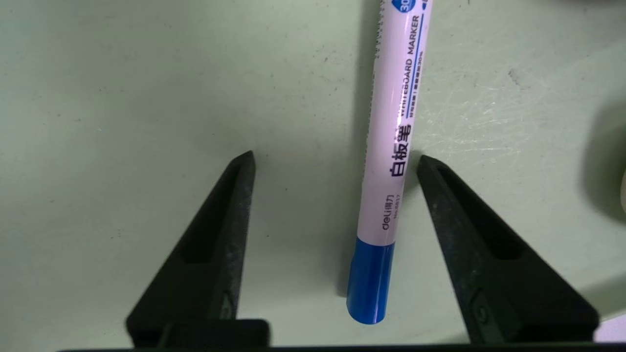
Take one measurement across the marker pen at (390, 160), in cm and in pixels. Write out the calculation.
Physical size ~ 1.5 cm
Edges: (366, 157), (408, 163)
Size in pixels = sqrt((408 - 366)**2 + (163 - 157)**2) = 42 px
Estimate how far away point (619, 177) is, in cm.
12.8
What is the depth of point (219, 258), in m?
0.08
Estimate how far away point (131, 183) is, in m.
0.13
